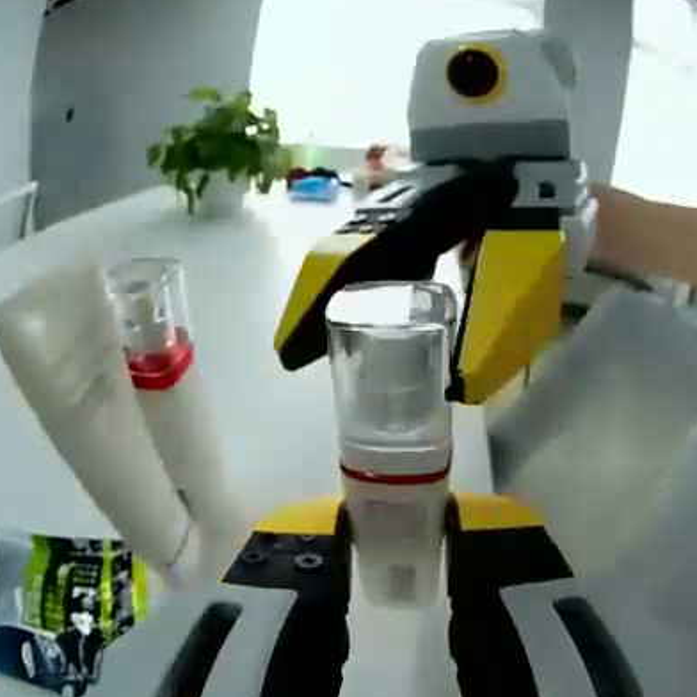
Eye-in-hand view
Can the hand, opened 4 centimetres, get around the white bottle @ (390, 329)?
Yep.

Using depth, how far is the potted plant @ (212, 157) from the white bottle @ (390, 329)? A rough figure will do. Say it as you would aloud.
Ninety-one centimetres.

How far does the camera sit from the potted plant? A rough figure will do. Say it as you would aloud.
Seventy-seven centimetres.

